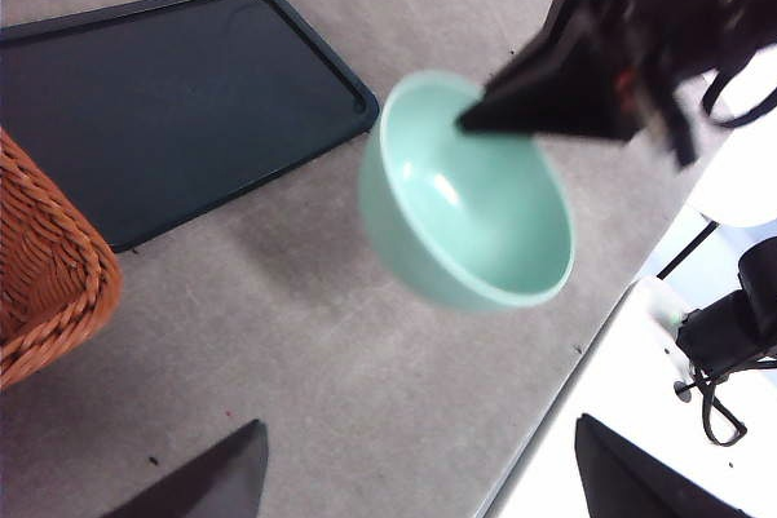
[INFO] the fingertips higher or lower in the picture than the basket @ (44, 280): lower
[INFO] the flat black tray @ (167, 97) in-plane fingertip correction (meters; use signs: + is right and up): [-0.174, +0.055]
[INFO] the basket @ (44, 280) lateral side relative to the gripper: left
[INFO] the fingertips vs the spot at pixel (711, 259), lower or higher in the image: lower
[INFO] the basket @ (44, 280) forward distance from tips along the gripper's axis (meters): 0.157
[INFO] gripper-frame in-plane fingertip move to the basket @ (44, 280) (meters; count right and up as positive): [-0.179, -0.021]
